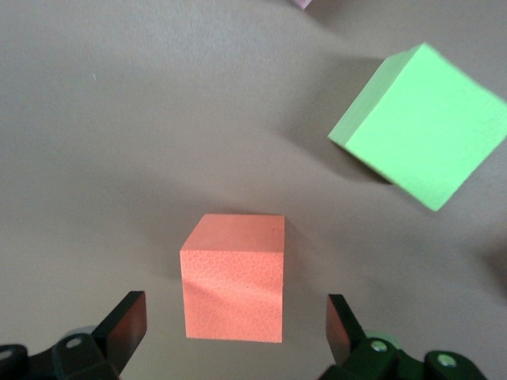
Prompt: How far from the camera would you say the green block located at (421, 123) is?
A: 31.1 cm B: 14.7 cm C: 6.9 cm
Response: B

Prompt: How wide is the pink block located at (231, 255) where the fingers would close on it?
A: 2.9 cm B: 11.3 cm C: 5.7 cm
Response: C

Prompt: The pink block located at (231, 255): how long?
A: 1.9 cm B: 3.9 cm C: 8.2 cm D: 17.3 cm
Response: C

